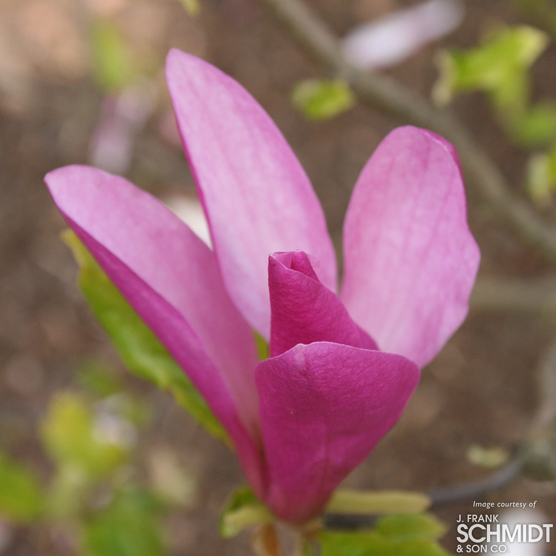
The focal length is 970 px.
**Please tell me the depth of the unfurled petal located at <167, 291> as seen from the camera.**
around 7.9 in

